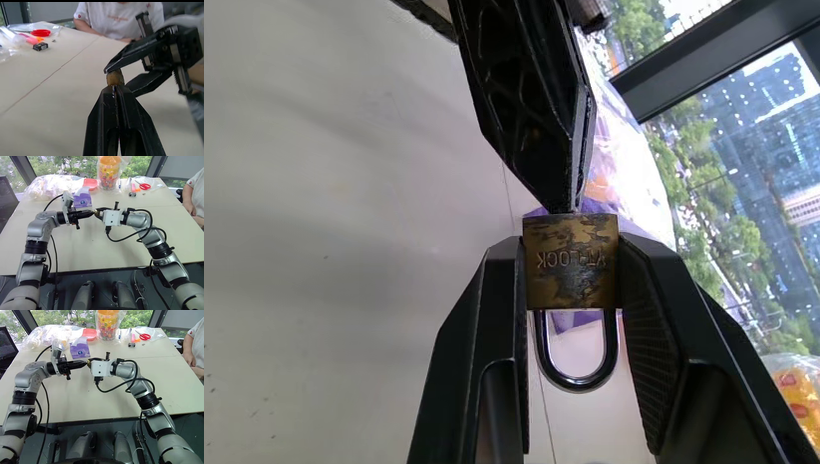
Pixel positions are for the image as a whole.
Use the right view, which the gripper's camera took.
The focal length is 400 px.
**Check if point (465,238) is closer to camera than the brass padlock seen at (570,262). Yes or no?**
No

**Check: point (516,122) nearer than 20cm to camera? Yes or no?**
Yes

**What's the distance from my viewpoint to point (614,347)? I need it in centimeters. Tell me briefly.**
The range from the camera to point (614,347) is 9.9cm.

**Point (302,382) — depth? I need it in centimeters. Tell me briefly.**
Along the camera's viewing axis, point (302,382) is 17.0cm out.

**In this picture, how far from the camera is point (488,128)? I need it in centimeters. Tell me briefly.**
The range from the camera to point (488,128) is 10.3cm.

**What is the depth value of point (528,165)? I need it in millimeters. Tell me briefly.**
Point (528,165) lies at roughly 97mm from the camera.

